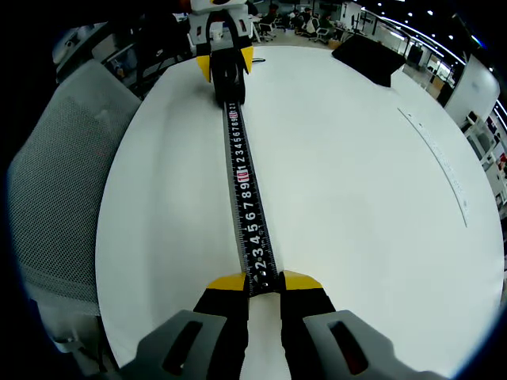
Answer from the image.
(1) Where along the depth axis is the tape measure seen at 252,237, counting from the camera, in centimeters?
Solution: 13 cm.
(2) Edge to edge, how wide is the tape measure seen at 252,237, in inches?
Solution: 1 in.
